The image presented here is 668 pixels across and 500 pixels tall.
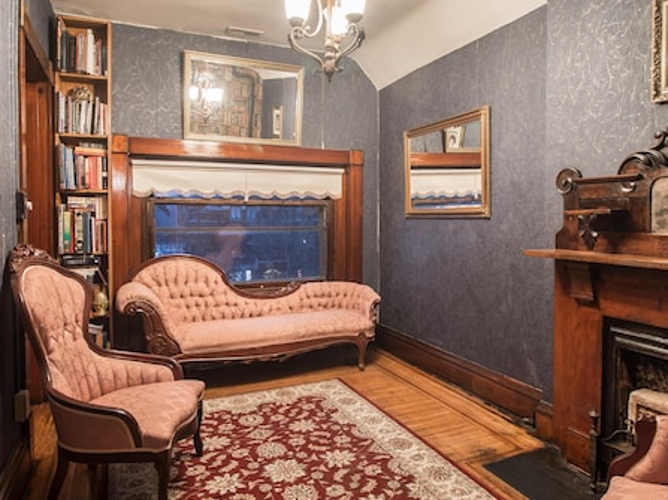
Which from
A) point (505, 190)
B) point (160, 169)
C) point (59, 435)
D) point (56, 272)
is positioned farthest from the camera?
point (160, 169)

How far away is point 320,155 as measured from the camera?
5.14 m

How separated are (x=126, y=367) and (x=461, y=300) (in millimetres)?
2473

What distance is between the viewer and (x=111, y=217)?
438cm

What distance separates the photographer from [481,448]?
9.71 feet

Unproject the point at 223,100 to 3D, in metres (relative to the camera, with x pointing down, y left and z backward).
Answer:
(-1.30, 0.96, -4.82)

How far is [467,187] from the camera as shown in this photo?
4073 millimetres

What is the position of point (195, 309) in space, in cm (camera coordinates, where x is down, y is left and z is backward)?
(50, 116, -458)

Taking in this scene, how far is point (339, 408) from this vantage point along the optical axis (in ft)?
11.8

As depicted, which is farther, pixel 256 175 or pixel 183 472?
pixel 256 175

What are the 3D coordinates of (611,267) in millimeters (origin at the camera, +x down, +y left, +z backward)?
(88, -1357, -2561)

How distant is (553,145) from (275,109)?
274 centimetres

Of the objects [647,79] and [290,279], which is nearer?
[647,79]

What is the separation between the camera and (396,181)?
5099 millimetres

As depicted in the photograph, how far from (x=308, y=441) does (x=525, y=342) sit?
4.99 ft

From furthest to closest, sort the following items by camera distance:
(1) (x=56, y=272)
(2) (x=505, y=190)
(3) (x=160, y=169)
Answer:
(3) (x=160, y=169) > (2) (x=505, y=190) > (1) (x=56, y=272)

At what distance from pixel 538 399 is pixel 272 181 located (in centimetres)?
298

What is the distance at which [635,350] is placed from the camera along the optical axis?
2.46m

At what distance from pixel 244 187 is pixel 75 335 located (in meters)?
2.53

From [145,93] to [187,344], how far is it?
2.14 metres

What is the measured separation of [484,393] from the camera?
12.4 ft

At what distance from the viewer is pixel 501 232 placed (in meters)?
3.70
